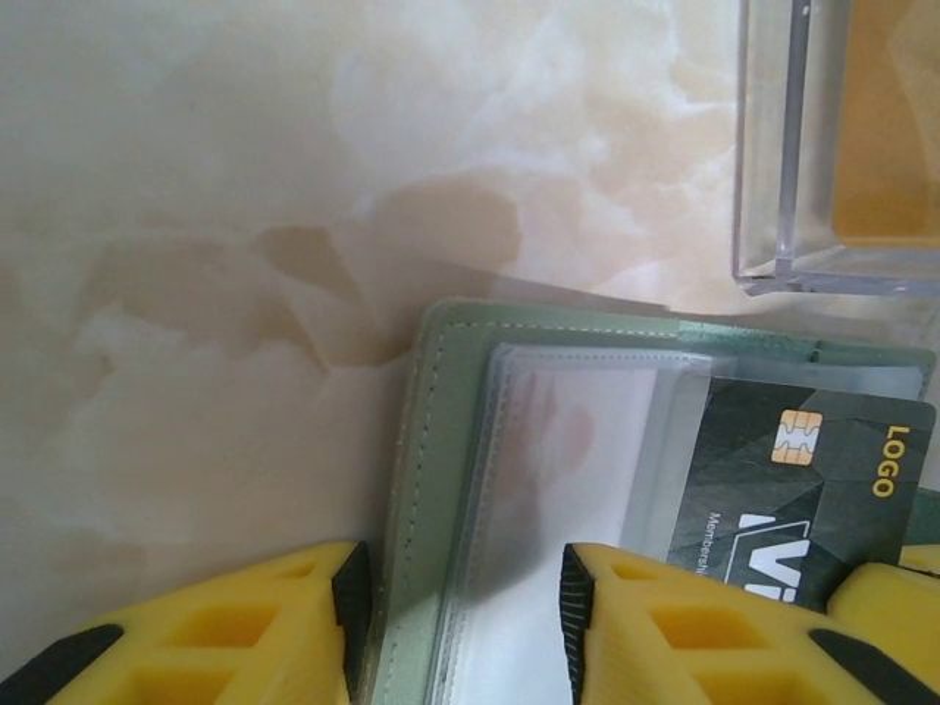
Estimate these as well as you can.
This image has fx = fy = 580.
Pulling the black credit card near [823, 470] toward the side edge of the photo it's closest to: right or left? right
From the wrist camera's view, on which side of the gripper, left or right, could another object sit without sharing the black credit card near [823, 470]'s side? left
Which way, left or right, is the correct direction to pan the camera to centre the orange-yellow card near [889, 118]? right
